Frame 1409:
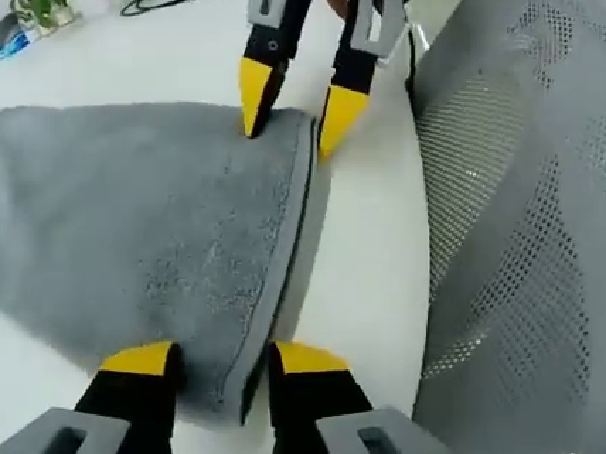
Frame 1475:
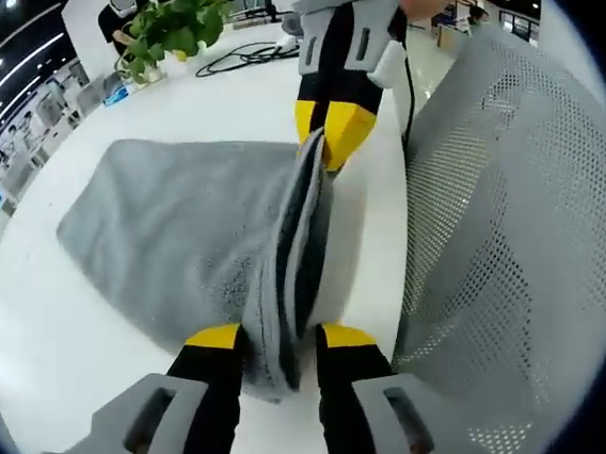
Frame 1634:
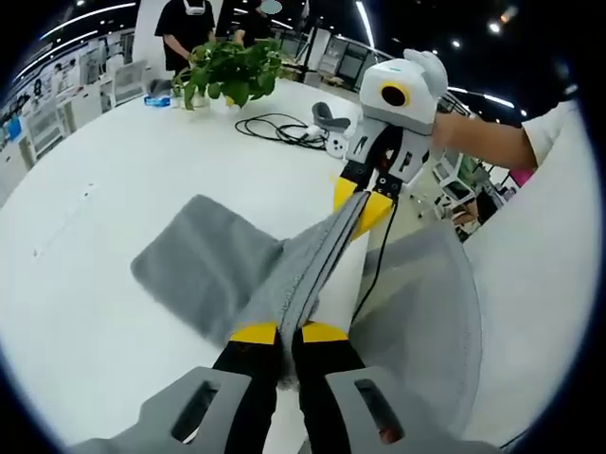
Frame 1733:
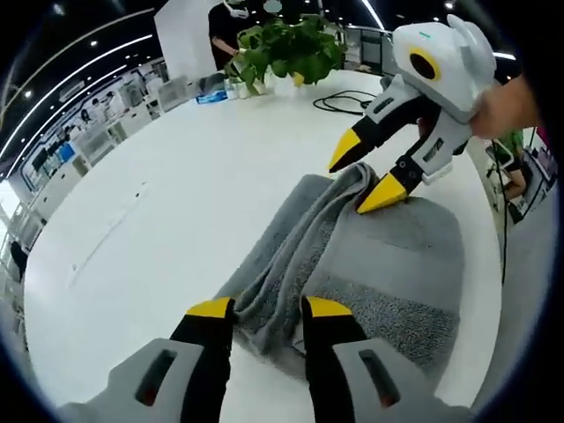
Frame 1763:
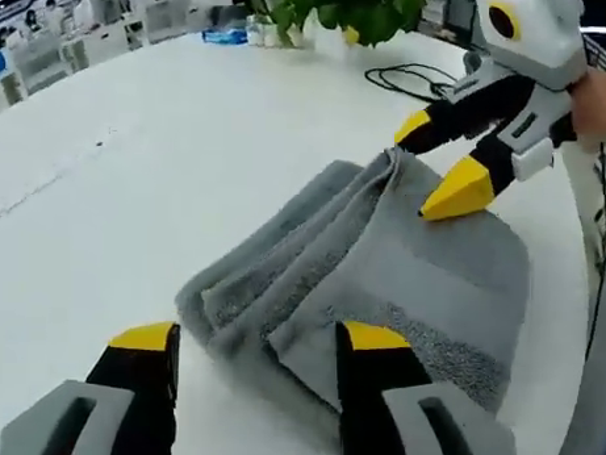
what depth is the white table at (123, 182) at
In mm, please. 231
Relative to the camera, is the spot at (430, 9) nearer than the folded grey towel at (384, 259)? no
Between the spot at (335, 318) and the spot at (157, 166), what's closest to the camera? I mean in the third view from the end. spot at (335, 318)
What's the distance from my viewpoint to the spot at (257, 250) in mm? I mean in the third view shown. 305
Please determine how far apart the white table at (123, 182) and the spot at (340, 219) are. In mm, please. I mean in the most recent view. 213
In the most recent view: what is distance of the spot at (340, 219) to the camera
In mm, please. 164
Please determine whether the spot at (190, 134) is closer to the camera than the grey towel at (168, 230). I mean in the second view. no
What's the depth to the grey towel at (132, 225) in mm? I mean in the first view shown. 143
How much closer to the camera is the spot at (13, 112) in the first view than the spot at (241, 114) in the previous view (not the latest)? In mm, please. 271
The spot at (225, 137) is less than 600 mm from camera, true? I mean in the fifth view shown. yes
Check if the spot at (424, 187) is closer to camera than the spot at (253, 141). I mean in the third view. no
